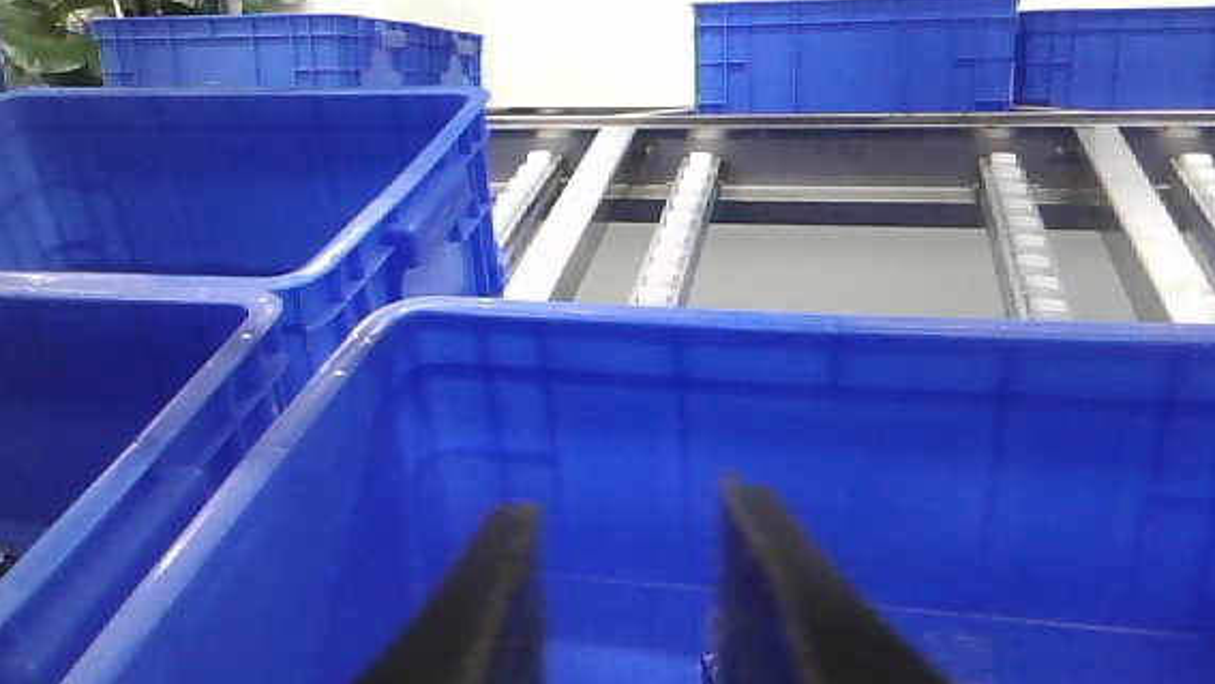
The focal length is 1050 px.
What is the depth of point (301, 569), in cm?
40.0
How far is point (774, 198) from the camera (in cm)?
101.7
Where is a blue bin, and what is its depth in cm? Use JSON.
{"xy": [93, 410], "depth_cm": 53.8}
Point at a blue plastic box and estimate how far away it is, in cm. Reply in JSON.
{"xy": [856, 52], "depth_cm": 125.5}
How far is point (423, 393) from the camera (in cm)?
49.2
